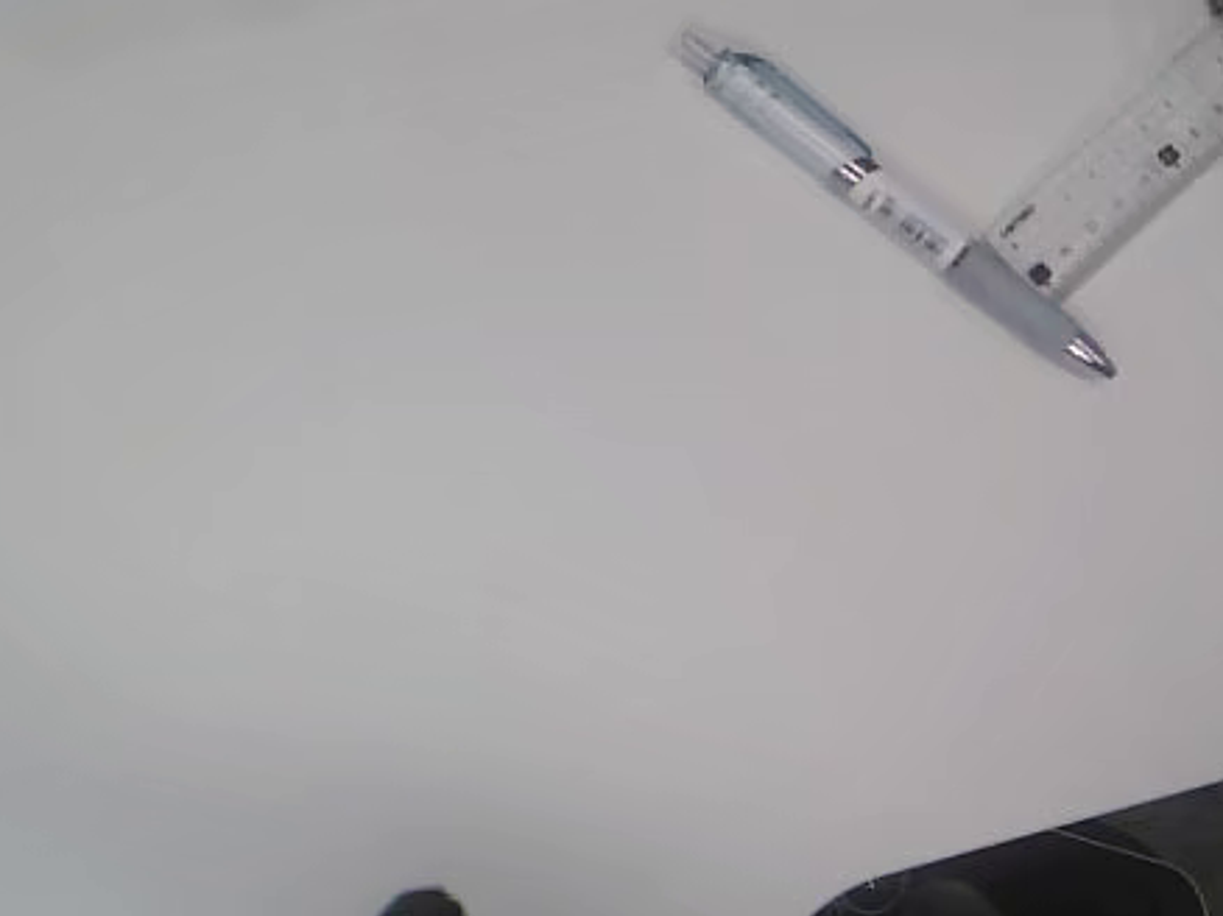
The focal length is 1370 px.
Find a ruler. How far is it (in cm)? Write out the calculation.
Location: (1196, 110)
Edge pixels: (1151, 81), (1219, 154)
Apparent size = √((1219 - 1151)² + (154 - 81)²) = 100 px
Real size ≈ 2.9 cm
Distance from the camera = focal length · real size / apparent size = 1370 · 2.9 / 100 = 39.7 cm
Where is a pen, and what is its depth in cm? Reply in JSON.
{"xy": [744, 82], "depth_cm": 36.9}
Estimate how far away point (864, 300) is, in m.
0.379
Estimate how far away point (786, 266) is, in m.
0.376
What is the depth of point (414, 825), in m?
0.351
